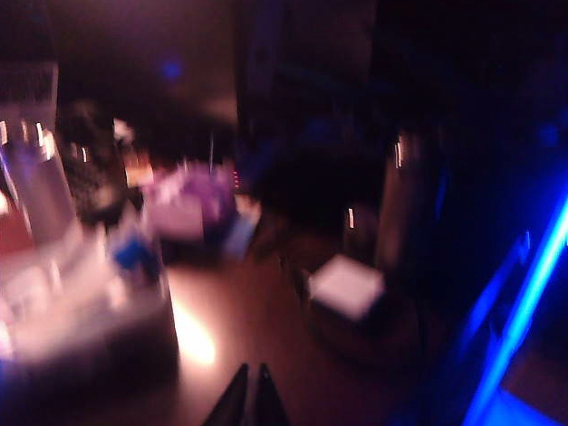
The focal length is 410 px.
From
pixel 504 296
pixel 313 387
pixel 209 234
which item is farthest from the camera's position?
pixel 209 234

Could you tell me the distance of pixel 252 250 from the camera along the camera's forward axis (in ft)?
2.118

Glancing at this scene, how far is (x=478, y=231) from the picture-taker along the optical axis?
2.296 feet

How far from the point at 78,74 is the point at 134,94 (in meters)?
0.218

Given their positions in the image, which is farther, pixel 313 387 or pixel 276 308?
pixel 276 308

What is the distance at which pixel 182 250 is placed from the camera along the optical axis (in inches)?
25.59

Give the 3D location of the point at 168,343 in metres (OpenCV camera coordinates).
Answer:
(-0.134, 0.151, 0.483)

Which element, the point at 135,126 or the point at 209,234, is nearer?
the point at 209,234

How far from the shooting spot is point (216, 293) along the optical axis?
0.566 meters

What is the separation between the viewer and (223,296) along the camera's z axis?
0.561m

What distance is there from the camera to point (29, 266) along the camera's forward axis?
0.500 metres

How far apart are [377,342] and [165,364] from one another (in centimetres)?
24.5

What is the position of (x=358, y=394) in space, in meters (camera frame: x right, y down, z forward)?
(0.077, 0.189, 0.430)

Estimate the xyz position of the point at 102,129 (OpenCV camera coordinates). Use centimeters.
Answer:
(-40.0, -18.4, 92.1)

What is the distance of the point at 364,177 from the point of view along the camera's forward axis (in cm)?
85.9

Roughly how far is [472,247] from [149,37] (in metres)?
0.714

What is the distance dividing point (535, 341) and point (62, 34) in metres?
1.157

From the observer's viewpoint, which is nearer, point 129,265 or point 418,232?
point 129,265

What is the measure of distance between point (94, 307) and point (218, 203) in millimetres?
269

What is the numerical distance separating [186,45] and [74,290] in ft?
1.675

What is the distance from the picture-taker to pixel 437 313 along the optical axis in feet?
1.738

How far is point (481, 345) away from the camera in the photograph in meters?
0.491

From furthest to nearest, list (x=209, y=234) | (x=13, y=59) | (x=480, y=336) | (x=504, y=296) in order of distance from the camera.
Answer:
(x=13, y=59) > (x=209, y=234) > (x=504, y=296) > (x=480, y=336)
